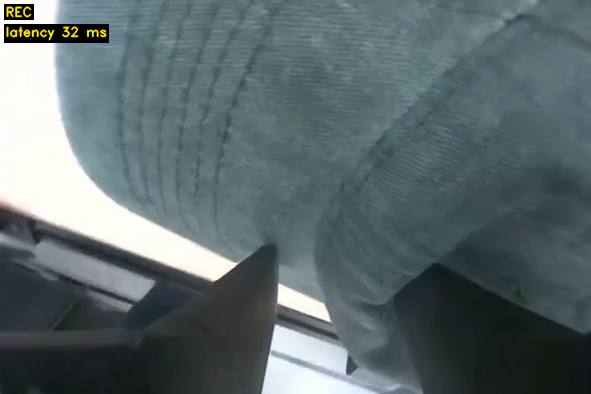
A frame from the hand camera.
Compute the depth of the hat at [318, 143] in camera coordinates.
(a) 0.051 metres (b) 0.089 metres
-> b
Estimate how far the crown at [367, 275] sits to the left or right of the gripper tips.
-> Right: 0.006 metres.
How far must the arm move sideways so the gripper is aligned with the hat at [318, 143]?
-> Left: 0.007 metres.
